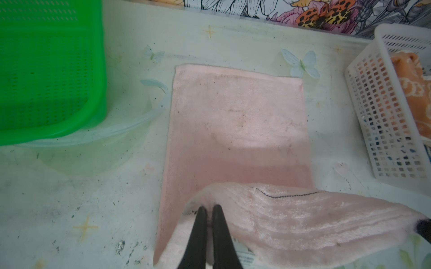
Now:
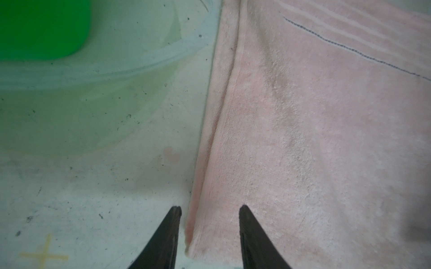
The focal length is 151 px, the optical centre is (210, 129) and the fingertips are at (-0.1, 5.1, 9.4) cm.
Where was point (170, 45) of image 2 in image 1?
[146, 113]
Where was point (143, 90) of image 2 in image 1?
[133, 137]
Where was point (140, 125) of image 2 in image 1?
[133, 154]
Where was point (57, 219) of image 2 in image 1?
[92, 207]
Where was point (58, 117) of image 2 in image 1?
[92, 155]
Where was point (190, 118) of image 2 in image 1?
[158, 148]
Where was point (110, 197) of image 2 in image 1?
[118, 193]
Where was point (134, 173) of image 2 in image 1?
[130, 179]
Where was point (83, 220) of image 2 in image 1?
[105, 206]
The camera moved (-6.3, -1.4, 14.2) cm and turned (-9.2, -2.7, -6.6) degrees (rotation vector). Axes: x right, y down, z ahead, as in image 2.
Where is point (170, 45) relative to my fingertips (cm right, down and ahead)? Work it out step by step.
Same point in image 1: (146, 113)
Lens distortion: small, but non-square pixels can throw off triangulation
Depth ~ 14.6 cm
Right of the camera ~ -3.9 cm
Down from the camera ~ -7.6 cm
From the fingertips = (right, down, depth) - fingertips = (-3.9, -7.6, 14.6) - (-0.1, 5.1, 9.4) = (-3.8, -12.7, 5.2) cm
Between the fingers? no
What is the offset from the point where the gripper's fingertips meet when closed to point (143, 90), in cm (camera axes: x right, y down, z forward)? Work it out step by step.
Same point in image 1: (133, 137)
Lens distortion: small, but non-square pixels can throw off triangulation
Depth ~ 13.9 cm
Right of the camera ~ -6.1 cm
Down from the camera ~ -3.3 cm
From the fingertips = (right, down, depth) - fingertips = (-6.1, -3.3, 13.9) - (-0.1, 5.1, 9.4) = (-6.0, -8.4, 4.5) cm
Between the fingers? no
